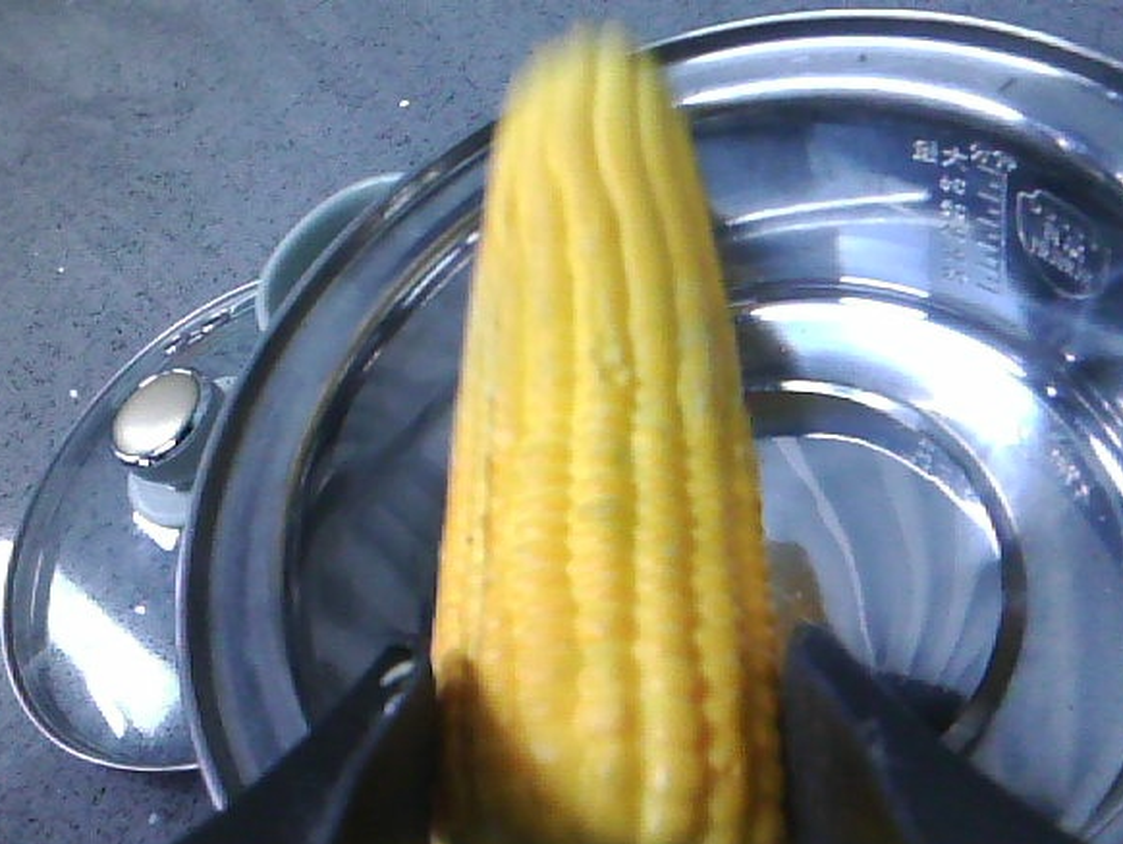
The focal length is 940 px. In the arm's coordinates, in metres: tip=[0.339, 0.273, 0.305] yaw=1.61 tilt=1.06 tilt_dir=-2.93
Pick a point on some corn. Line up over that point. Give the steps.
Corn: pixel (604, 646)
Where the gripper would land: (607, 700)
Gap right in the picture ≈ 0.005 m
Gap up in the picture ≈ -0.002 m
Picture right, in the arm's axes = (cos(yaw), sin(yaw)) = (cos(1.61), sin(1.61)) = (-0.039, 0.999)
Picture up, in the arm's axes = (-sin(yaw), cos(yaw)) = (-0.999, -0.039)
Move = gap right × picture right + gap up × picture up = 0.005 × (-0.039, 0.999) + (-0.002) × (-0.999, -0.039) = (0.002, 0.005) m
Goal = tip + move = (0.339, 0.273) + (0.002, 0.005) = (0.341, 0.278) m
Length of the move = √(0.002² + 0.005²) = 0.005 m
Lined up before moving (within 0.02 m)? 0.005 < 0.02, so yes
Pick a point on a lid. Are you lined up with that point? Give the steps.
Lid: pixel (89, 622)
Where the gripper would land: (607, 700)
Gap right in the picture ≈ -0.259 m
Gap up in the picture ≈ 0.136 m
Picture right, in the arm's axes = (cos(yaw), sin(yaw)) = (cos(1.61), sin(1.61)) = (-0.039, 0.999)
Picture up, in the arm's axes = (-sin(yaw), cos(yaw)) = (-0.999, -0.039)
Move = gap right × picture right + gap up × picture up = -0.259 × (-0.039, 0.999) + 0.136 × (-0.999, -0.039) = (-0.126, -0.264) m
Goal = tip + move = (0.339, 0.273) + (-0.126, -0.264) = (0.213, 0.009) m
Length of the move = √((-0.126)² + (-0.264)²) = 0.293 m
Lined up (within 0.02 m)? 0.293 ≥ 0.02, so no
